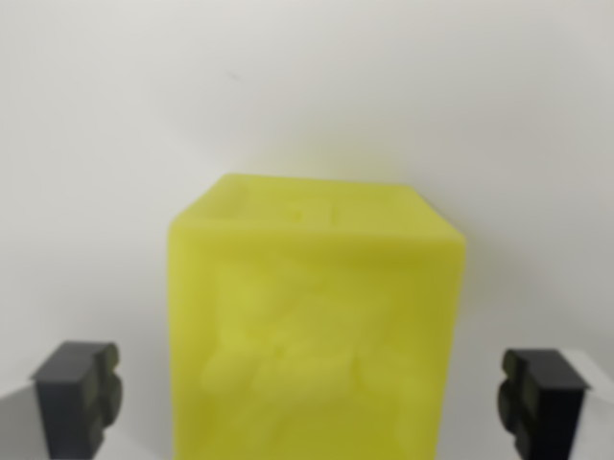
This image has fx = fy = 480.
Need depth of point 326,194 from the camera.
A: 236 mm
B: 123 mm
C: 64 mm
B: 123 mm
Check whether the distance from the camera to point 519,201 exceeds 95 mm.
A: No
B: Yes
B: Yes
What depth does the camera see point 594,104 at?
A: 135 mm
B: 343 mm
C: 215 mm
A: 135 mm
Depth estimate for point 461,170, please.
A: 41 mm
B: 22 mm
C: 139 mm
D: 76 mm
C: 139 mm
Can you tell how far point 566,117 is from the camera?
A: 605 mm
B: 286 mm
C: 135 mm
C: 135 mm
